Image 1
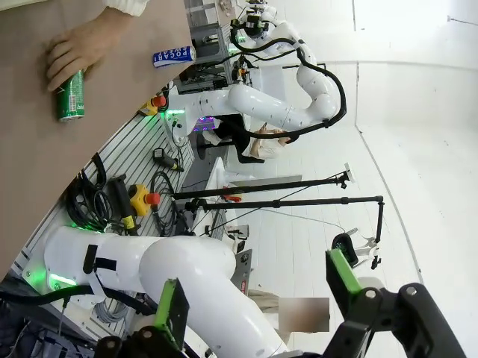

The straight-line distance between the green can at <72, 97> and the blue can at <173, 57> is 42 centimetres.
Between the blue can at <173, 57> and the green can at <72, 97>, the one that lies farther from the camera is the blue can.
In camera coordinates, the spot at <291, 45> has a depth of 101 centimetres.
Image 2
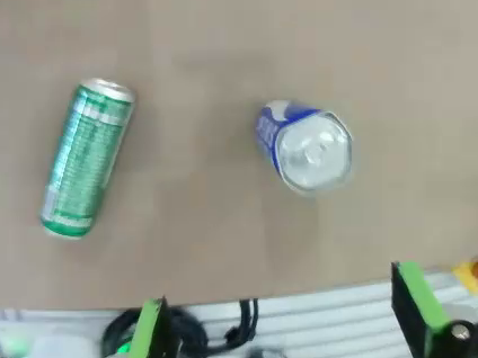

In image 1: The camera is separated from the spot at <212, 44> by 291 centimetres.
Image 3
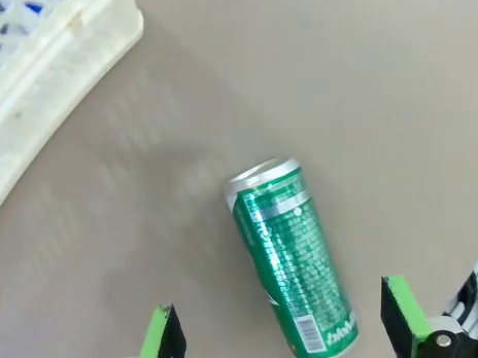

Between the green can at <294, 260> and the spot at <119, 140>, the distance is 15 centimetres.
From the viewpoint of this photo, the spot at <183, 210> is 27 centimetres away.
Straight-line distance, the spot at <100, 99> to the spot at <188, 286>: 16 centimetres.
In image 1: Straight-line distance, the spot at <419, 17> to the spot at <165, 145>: 474 centimetres.
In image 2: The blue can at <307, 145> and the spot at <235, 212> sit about 15 centimetres from each other.
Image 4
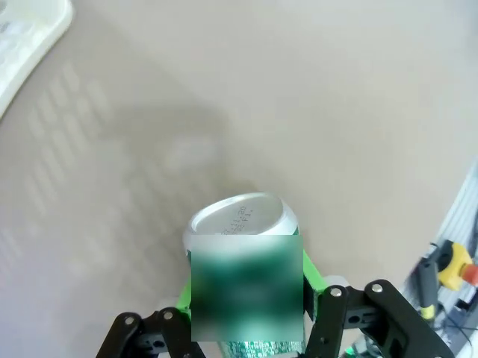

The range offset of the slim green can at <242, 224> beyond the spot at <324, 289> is 2 centimetres.
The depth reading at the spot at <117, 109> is 15 centimetres.
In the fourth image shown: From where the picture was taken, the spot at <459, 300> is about 51 centimetres away.
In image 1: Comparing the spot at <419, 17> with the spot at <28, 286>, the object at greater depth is the spot at <419, 17>.
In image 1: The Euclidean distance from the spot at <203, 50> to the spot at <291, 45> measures 232 centimetres.
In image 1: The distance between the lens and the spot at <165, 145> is 115 centimetres.
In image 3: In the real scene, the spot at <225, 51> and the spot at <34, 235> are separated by 20 centimetres, point to point.
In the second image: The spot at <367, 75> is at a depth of 38 centimetres.
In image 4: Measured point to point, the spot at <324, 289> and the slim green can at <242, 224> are 5 centimetres apart.
